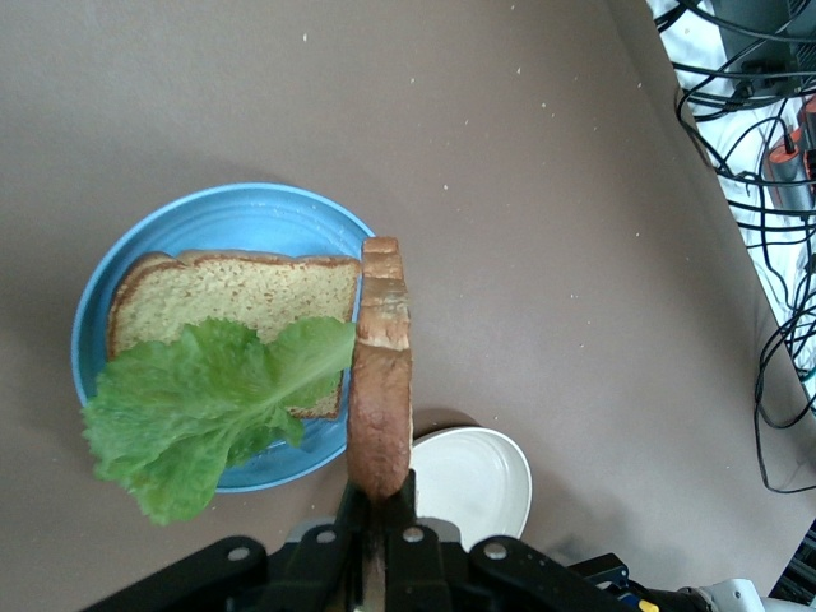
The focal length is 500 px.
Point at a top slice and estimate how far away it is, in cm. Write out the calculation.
Pixel: (380, 370)
Edge pixels: (354, 367), (411, 370)
Apparent size = sqrt((411 - 354)^2 + (370 - 367)^2) = 57 px
True size: about 1.7 cm
Depth = focal length * true size / apparent size = 500 * 1.7 / 57 = 14.9 cm
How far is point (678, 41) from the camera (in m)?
0.440
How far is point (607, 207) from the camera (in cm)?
45.7
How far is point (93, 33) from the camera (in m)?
0.248
